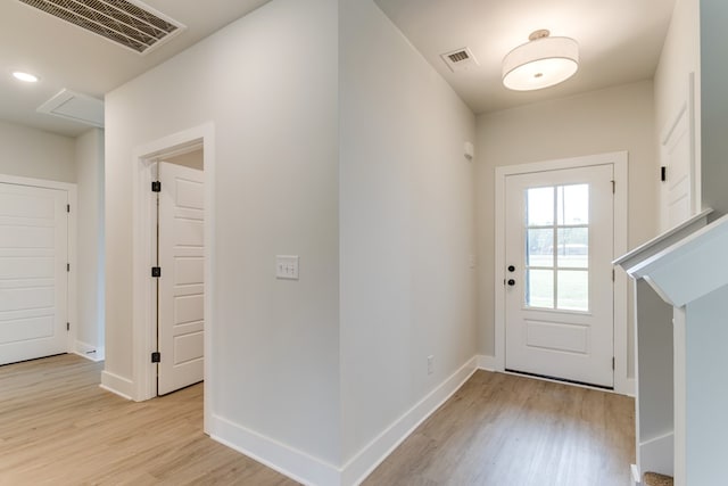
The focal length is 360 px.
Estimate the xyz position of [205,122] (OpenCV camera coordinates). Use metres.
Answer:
(-1.09, -0.83, 2.45)

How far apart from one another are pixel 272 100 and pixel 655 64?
2937 mm

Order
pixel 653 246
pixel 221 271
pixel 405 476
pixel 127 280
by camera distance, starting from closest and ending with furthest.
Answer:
1. pixel 653 246
2. pixel 405 476
3. pixel 221 271
4. pixel 127 280

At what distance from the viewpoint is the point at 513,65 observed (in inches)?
91.4

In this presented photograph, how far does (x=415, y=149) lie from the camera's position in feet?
8.51

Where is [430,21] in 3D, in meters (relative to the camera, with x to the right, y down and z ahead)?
(0.42, -1.41, 2.27)

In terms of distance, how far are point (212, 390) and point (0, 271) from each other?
3409 millimetres

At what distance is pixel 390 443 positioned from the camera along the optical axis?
7.20ft

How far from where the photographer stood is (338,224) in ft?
5.97

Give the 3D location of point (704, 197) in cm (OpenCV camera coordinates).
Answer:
(148, -20, 155)

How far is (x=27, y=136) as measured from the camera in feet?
13.6

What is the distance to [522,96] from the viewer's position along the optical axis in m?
3.34

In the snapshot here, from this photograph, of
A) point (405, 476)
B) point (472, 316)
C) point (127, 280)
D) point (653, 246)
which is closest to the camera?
point (653, 246)

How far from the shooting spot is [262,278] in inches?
83.4

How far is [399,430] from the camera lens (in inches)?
90.5

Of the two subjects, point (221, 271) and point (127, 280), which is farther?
point (127, 280)

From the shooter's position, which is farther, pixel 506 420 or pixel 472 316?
pixel 472 316

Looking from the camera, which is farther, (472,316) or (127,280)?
(472,316)

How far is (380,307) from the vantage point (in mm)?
2174

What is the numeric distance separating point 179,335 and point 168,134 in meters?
1.70

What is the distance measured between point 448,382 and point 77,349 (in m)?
4.45

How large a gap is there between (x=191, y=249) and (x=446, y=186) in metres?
2.37

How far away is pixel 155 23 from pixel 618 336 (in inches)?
168
